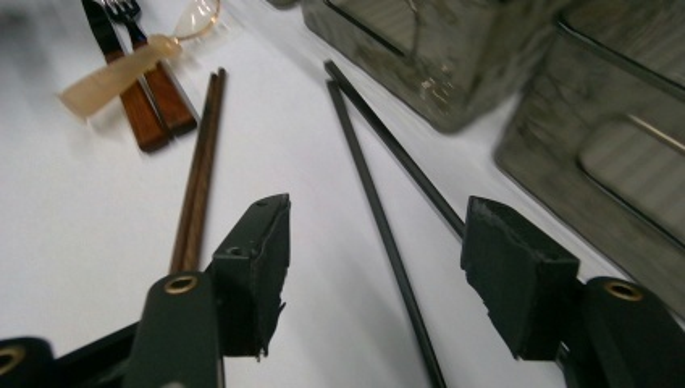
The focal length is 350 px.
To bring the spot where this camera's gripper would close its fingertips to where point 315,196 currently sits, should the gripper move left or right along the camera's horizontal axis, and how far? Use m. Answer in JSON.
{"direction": "left", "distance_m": 0.022}

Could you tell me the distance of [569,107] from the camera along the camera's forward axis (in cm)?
12.9

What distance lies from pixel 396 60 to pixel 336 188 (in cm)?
7.7

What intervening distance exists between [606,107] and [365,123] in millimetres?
112

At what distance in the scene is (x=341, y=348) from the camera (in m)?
0.138

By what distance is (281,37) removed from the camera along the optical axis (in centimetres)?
24.9

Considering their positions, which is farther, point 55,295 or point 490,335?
point 55,295

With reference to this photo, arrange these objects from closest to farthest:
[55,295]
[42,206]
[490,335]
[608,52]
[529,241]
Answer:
[529,241], [608,52], [490,335], [55,295], [42,206]

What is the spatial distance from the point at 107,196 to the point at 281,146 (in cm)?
9.7

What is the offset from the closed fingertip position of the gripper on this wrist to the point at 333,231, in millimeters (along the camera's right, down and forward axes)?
(-13, 9, 53)

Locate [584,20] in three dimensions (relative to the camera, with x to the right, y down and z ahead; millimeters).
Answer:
(89, -64, 128)

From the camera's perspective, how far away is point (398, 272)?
15.1 centimetres

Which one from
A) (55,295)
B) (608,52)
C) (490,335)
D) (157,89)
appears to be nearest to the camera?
(608,52)

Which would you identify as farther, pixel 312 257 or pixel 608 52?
pixel 312 257

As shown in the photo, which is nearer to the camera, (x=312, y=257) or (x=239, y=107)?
(x=312, y=257)

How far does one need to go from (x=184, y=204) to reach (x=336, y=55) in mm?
137

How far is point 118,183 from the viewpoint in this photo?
0.624 feet

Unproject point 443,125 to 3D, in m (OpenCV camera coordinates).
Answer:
(0.055, -0.038, 0.189)

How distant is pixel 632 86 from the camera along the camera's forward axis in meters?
0.109

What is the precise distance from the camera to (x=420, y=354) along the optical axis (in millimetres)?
135

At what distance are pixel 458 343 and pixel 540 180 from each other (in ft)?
0.268

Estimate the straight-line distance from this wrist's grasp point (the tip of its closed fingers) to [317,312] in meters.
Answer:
0.056

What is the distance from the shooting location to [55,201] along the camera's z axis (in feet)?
0.613

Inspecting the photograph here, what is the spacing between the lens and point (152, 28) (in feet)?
0.883

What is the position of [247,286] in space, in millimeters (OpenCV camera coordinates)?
(-18, 18, 68)

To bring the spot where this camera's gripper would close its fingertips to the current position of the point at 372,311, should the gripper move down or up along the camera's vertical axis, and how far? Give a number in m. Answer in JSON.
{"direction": "down", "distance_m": 0.040}

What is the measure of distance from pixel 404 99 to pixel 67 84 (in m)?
0.229
